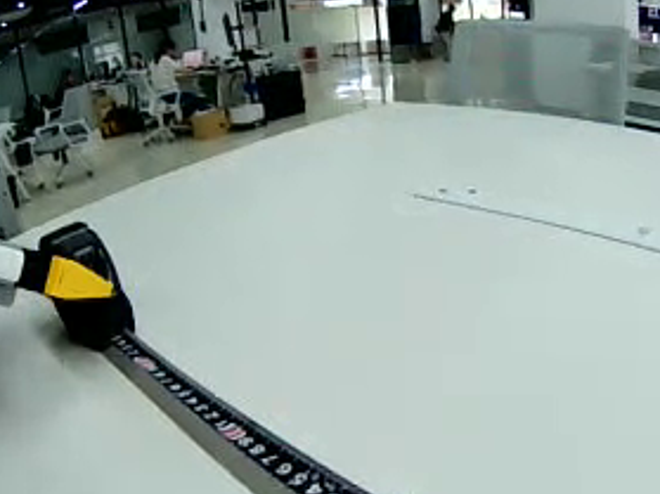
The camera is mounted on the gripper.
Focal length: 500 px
the point at 259,74 range from camera: 522.8 cm
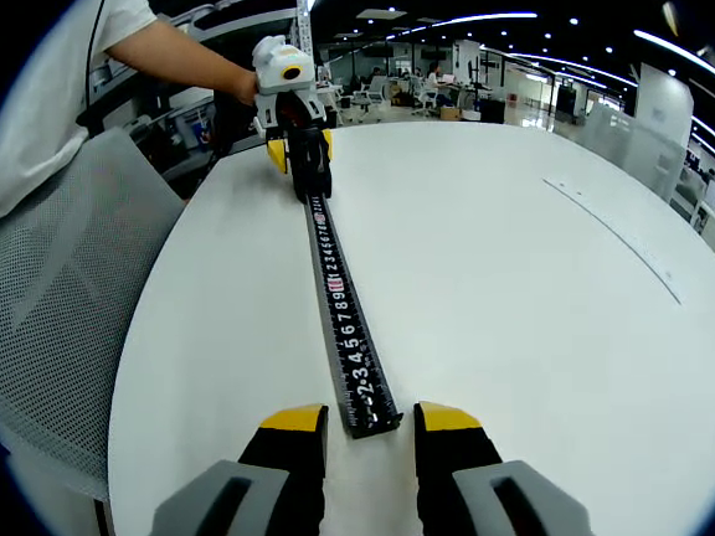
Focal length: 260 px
the point at 477,75 range from camera: 374.0 cm
